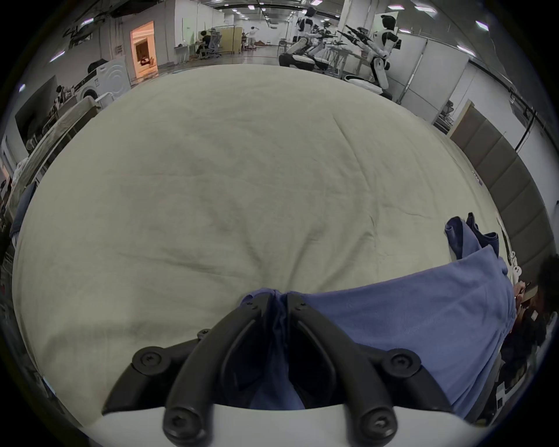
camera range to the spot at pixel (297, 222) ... 0.125 meters
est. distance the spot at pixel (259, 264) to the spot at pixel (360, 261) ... 0.079 meters
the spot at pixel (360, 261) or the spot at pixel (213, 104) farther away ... the spot at pixel (213, 104)
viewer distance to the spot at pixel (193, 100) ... 0.231 meters
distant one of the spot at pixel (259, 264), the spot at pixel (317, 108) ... the spot at pixel (317, 108)
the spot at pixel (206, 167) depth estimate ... 0.143 meters
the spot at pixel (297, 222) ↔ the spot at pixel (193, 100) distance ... 0.316 meters
